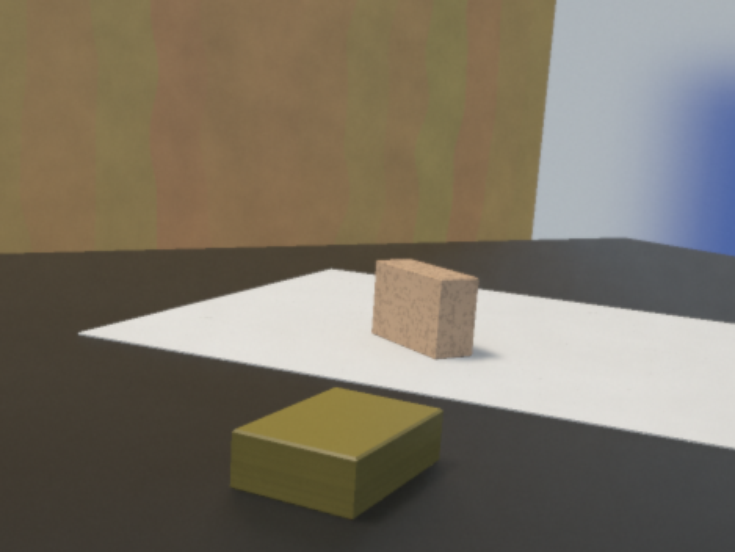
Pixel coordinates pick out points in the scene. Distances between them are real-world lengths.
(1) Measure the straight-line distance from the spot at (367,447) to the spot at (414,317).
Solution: 208 mm.
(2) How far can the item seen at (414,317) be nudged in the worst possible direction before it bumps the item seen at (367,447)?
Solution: 133 mm.
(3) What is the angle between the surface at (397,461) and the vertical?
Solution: 0°.
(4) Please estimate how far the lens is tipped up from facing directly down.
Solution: 81°.
